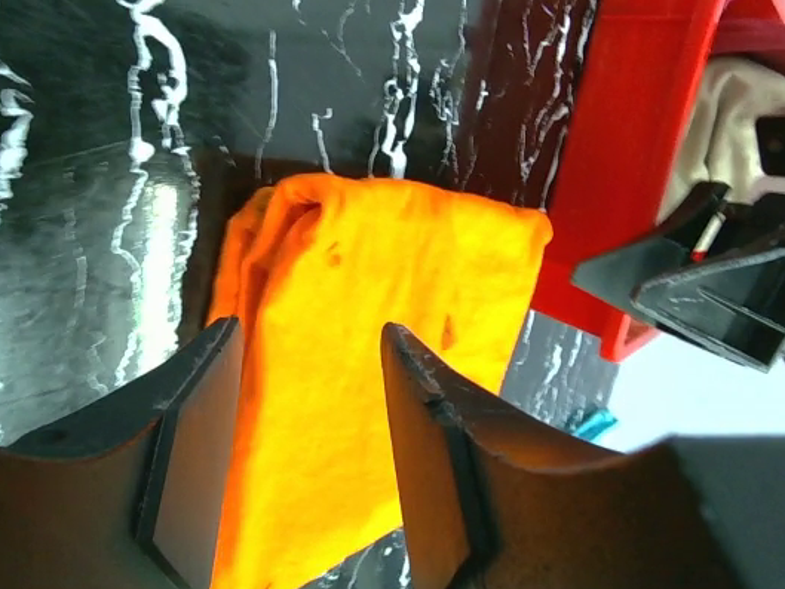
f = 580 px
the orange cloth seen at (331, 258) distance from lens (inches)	8.7
